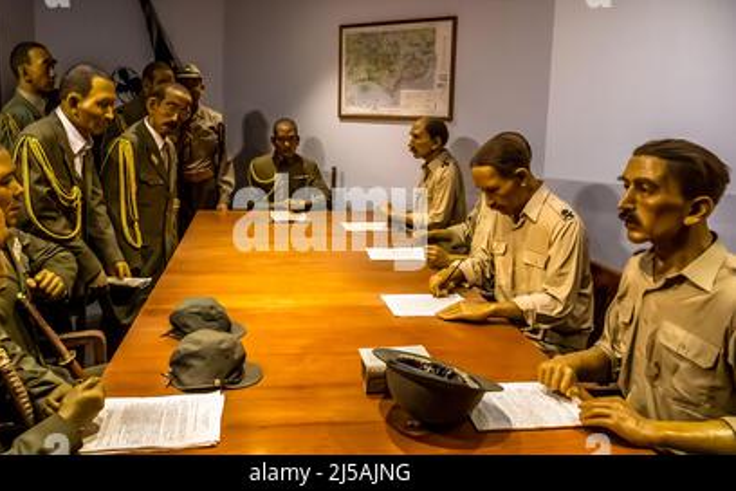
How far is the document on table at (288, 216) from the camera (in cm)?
416.8
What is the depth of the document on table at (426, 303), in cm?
227.3
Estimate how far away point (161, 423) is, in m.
1.376
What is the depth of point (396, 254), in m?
3.105
